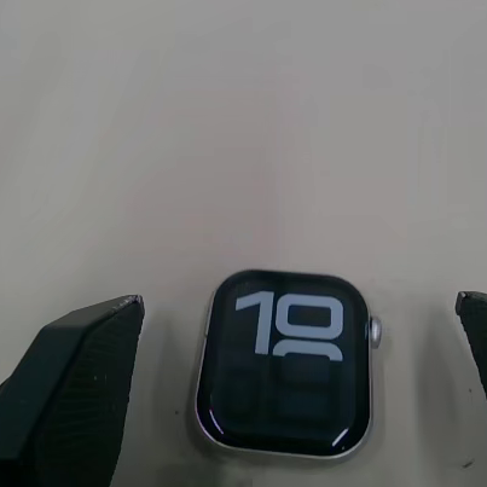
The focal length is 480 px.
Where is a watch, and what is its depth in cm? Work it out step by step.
Pixel: (283, 388)
Edge pixels: (278, 453), (298, 273)
Span in pixels = sqrt((298 - 278)**2 + (453 - 273)**2) = 181 px
True span ~ 3.9 cm
Depth = focal length * true span / span in pixels = 480 * 3.9 / 181 = 10.3 cm
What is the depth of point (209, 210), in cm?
13.8
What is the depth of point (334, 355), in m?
0.101
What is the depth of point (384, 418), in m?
0.108
